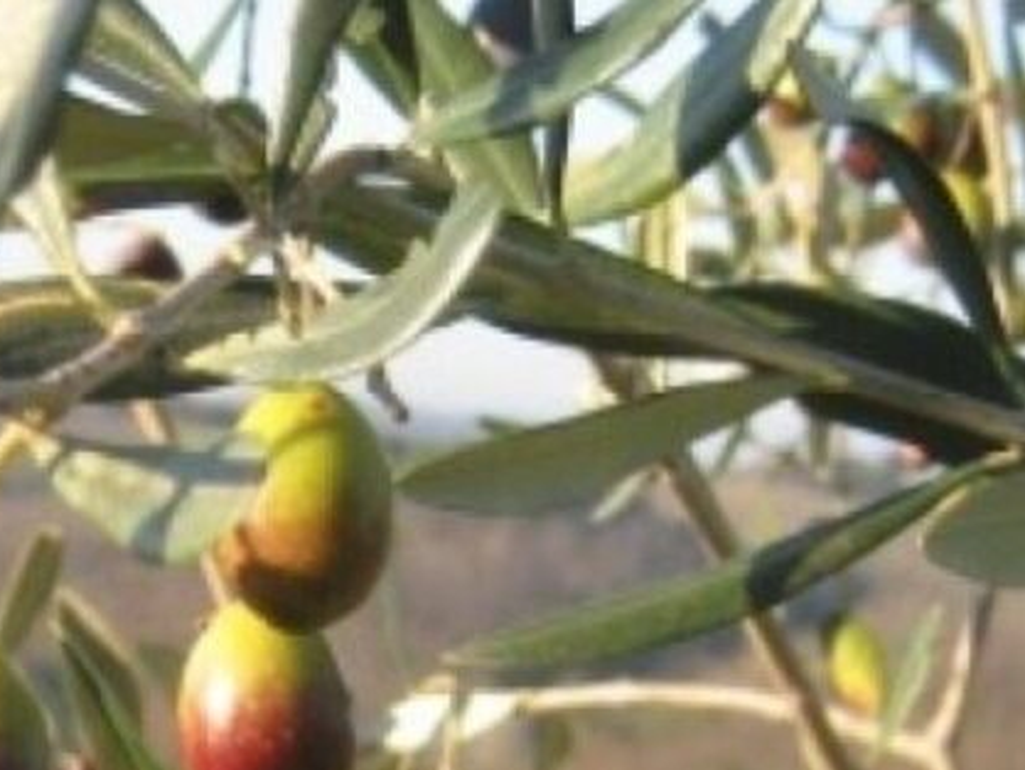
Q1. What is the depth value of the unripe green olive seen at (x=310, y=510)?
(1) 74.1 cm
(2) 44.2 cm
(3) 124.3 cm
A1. 2

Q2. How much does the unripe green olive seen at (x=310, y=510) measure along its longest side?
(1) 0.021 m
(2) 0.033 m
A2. 1

